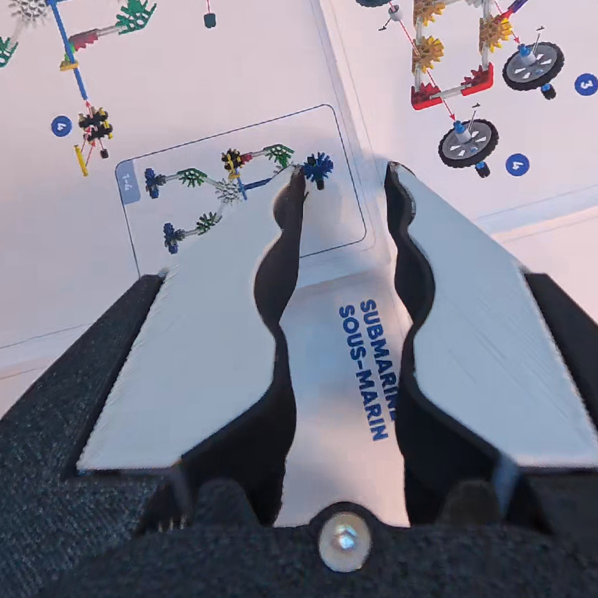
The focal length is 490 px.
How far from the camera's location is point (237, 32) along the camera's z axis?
0.15 metres

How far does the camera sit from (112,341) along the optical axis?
0.09 metres

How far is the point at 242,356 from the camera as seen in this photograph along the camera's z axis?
0.265ft

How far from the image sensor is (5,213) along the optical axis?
168 mm

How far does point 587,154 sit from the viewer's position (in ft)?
0.43

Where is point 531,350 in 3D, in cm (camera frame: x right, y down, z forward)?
(3.7, 0.8, 7.7)

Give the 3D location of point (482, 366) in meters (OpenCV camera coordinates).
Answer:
(0.028, 0.010, 0.076)

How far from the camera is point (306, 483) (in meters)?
0.16

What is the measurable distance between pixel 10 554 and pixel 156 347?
30 mm

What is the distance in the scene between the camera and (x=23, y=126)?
16.4cm

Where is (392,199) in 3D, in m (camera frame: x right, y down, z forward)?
(0.025, -0.027, 0.127)

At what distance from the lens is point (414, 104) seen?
5.56 inches

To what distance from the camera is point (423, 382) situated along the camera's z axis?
7.5 cm
